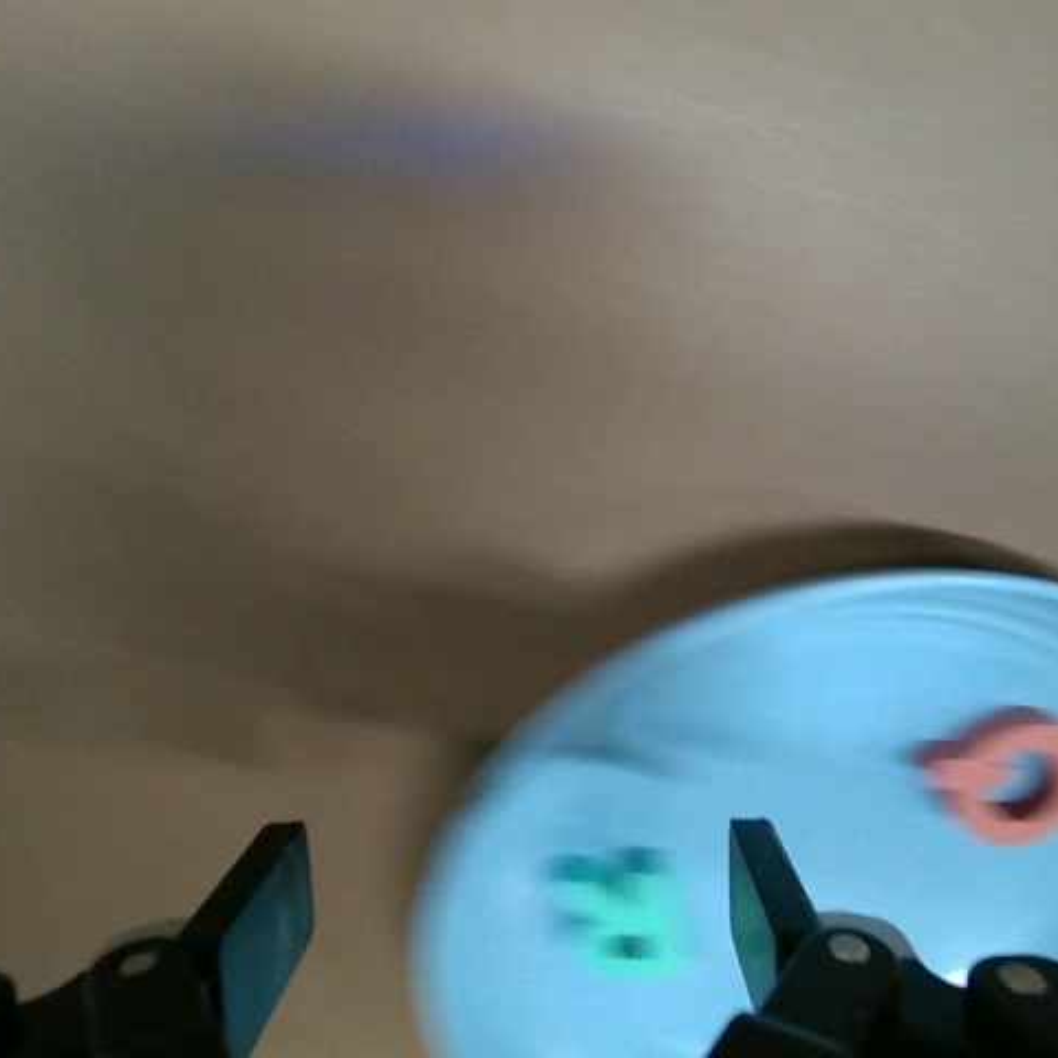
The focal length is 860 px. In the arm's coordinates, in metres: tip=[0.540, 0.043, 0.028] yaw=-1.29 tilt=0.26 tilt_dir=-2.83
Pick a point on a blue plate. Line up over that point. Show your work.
Blue plate: pixel (794, 706)
Where the gripper would land: (523, 782)
Error right in the picture ≈ 0.059 m
Error up in the picture ≈ 0.011 m
Picture right, in the arm's axes = (cos(yaw), sin(yaw)) = (cos(-1.29), sin(-1.29)) = (0.277, -0.961)
Picture up, in the arm's axes = (-sin(yaw), cos(yaw)) = (0.961, 0.277)
Move = error right × picture right + error up × picture up = 0.059 × (0.277, -0.961) + 0.011 × (0.961, 0.277) = (0.027, -0.054) m
Target = tip + move = (0.540, 0.043) + (0.027, -0.054) = (0.567, -0.011) m
Length of the move = √(0.027² + (-0.054)²) = 0.060 m
Lined up already (within 0.02 m)? 0.060 ≥ 0.02, so no
